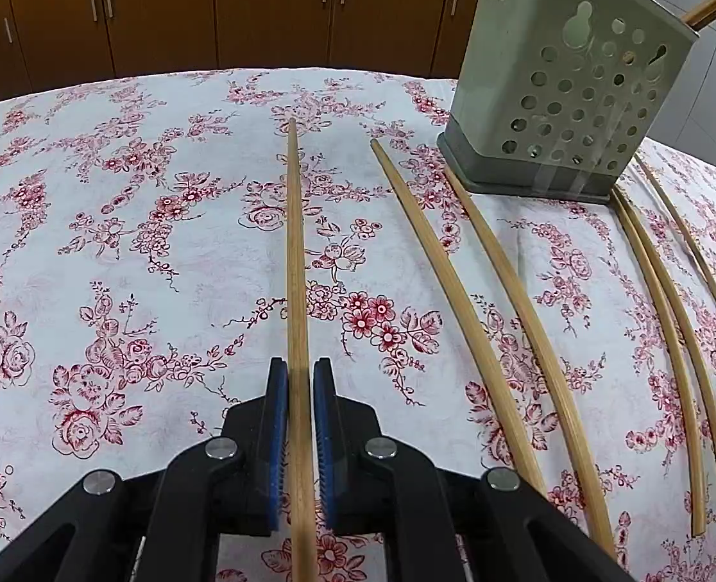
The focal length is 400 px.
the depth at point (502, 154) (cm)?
Roughly 19.6cm.
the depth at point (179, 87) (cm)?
Roughly 23.5cm.
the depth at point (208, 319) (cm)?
Roughly 13.7cm.
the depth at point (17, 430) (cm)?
Roughly 9.3cm.
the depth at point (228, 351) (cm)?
Roughly 13.2cm.
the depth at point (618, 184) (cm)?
Roughly 26.3cm.
